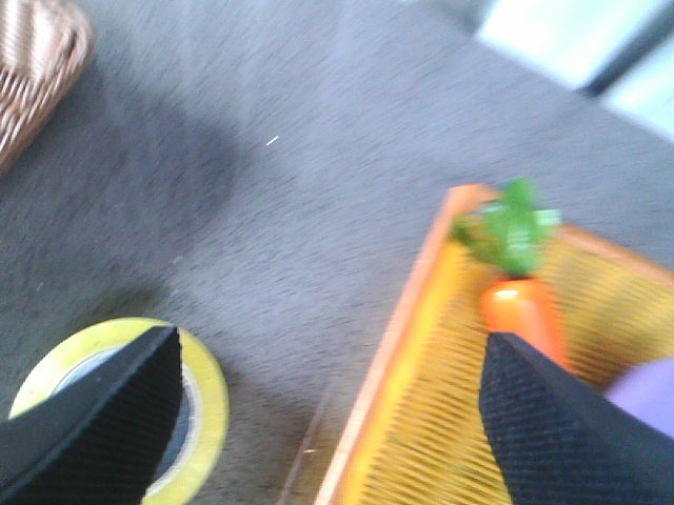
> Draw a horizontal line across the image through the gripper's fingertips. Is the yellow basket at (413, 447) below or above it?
Below
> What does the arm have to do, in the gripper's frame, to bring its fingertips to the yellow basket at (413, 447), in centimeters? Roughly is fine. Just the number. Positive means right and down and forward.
(5, 18, 18)
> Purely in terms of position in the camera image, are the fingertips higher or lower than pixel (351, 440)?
Higher
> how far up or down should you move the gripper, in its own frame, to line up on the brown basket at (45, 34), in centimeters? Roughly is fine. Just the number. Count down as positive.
-8
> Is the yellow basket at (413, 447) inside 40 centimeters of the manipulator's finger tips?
Yes
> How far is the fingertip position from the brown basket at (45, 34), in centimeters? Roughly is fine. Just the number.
36
